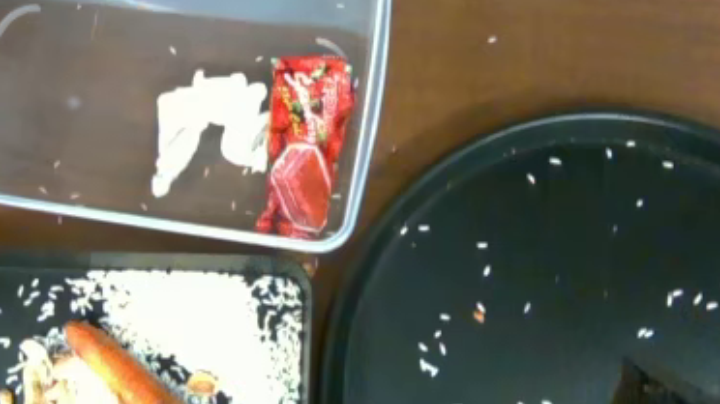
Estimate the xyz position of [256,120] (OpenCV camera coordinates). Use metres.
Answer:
(-0.073, -0.057, 0.436)

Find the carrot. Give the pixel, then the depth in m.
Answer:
[144,401], 0.374 m

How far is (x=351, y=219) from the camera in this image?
340 mm

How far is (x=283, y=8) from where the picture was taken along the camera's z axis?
432 mm

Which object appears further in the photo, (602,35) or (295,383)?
(602,35)

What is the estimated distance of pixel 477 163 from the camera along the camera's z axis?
42.3 centimetres

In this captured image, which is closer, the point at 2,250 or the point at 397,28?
the point at 2,250

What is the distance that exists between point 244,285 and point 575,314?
21.1cm

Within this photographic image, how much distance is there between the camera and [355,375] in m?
0.40

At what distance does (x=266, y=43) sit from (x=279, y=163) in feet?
0.32

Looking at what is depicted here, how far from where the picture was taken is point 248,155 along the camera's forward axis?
43.2 cm

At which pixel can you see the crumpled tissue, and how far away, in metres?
[196, 132], 0.436 metres

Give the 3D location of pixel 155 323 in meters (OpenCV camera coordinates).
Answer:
(-0.134, 0.080, 0.406)

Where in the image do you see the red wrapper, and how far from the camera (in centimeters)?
(306, 147), 41.3 centimeters

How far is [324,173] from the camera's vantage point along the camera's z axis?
0.41 meters

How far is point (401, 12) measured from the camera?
457 millimetres

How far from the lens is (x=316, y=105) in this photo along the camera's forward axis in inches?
16.60

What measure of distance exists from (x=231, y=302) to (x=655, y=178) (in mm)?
289

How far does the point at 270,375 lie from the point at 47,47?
0.29 metres
